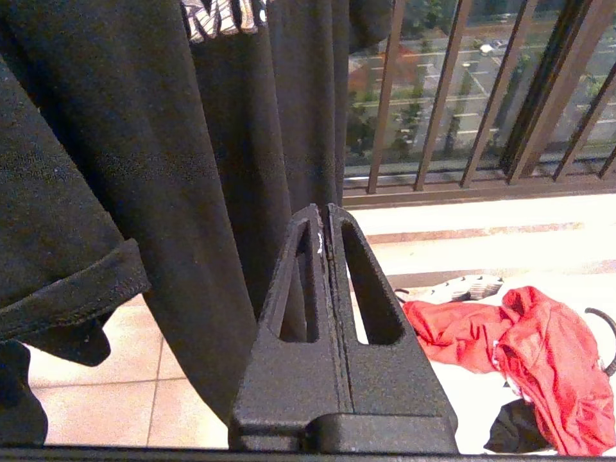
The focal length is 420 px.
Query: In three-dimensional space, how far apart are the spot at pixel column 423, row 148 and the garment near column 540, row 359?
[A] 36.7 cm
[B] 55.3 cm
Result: [B] 55.3 cm
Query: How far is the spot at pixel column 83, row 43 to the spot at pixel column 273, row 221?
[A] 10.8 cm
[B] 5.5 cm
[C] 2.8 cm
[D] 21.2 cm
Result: [D] 21.2 cm
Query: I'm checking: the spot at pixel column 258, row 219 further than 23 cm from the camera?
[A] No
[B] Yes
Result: [B] Yes
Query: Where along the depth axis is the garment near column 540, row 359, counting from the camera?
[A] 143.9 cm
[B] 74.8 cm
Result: [B] 74.8 cm
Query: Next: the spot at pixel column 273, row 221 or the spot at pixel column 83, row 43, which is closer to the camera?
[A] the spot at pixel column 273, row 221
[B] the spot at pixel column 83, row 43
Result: [B] the spot at pixel column 83, row 43
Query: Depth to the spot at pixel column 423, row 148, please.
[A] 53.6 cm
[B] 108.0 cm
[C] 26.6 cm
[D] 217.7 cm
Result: [B] 108.0 cm
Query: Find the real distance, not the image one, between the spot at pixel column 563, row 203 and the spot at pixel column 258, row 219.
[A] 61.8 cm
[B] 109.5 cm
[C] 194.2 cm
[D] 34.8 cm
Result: [B] 109.5 cm
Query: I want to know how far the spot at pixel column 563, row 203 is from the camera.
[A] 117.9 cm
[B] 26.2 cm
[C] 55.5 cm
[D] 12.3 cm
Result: [A] 117.9 cm
